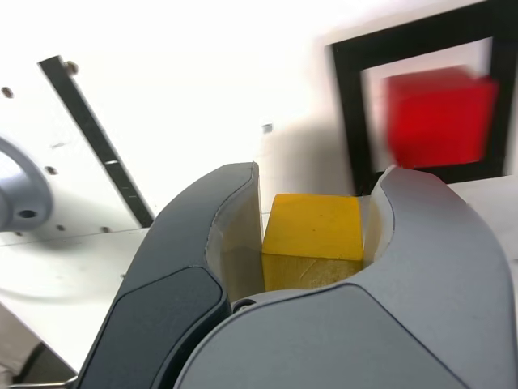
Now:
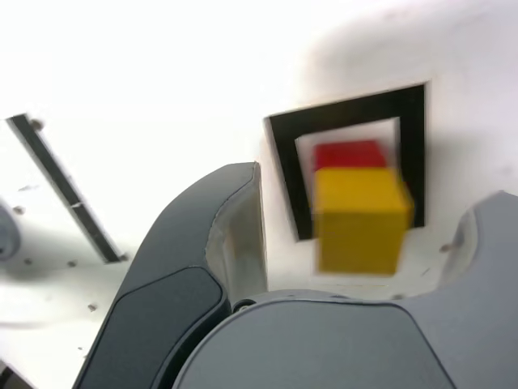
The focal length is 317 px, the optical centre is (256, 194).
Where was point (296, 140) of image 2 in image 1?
[362, 72]
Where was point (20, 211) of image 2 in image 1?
[53, 172]
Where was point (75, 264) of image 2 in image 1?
[109, 230]
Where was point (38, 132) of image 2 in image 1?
[73, 76]
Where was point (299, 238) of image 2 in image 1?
[356, 194]
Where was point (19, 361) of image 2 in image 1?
[51, 339]
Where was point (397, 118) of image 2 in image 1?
[489, 39]
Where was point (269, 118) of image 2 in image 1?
[332, 47]
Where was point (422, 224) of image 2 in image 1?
[501, 175]
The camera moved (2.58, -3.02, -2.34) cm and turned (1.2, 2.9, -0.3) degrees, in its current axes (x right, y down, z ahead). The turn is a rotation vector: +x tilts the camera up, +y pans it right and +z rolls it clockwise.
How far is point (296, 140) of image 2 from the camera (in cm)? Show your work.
In image 1: (362, 72)
Lens distortion: small
Without the rotation = (362, 72) rotated by (-1.2, -2.9, 0.3) degrees = (344, 82)
Parallax in y = 82 - 140 = -58 px
Pixels from centre = 82 - 194 = -112 px
Depth = (focal length * move down - pixels from centre * move ahead) / parallax = (317 * (-3.02) - (-112) * (-2.34)) / (-58) = (-957.34 - 262.08) / (-58) = -1219.42 / (-58) = 21.0 cm
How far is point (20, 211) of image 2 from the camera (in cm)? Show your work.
In image 1: (53, 172)
Lens distortion: small
Without the rotation = (53, 172) rotated by (-1.2, -2.9, 0.3) degrees = (30, 177)
Parallax in y = 177 - 211 = -34 px
Pixels from centre = 177 - 194 = -17 px
Depth = (focal length * move down - pixels from centre * move ahead) / parallax = (317 * (-3.02) - (-17) * (-2.34)) / (-34) = (-957.34 - 39.78) / (-34) = -997.12 / (-34) = 29.3 cm
